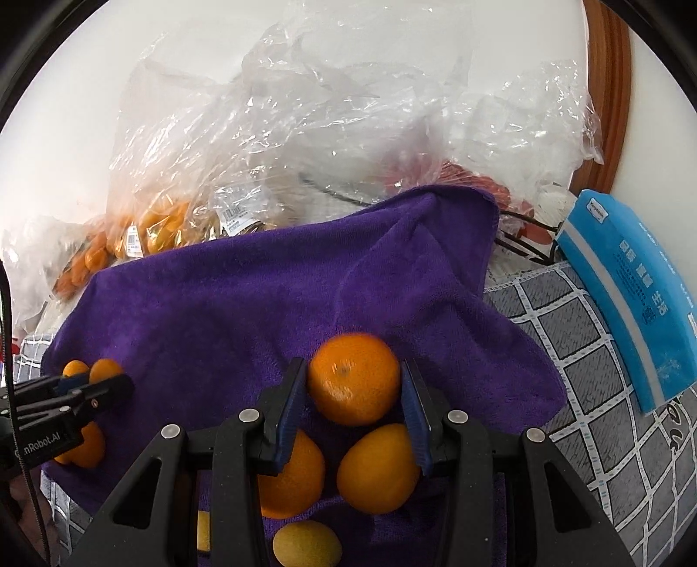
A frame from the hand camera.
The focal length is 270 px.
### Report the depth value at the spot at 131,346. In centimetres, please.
Approximately 16.1 cm.

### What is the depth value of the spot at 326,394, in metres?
Approximately 0.100 m.

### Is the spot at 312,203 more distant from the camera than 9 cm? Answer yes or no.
Yes.

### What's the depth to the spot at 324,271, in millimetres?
Approximately 180 mm.

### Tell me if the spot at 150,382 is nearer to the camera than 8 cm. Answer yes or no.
No.

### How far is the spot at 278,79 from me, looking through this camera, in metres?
Approximately 0.152 m.

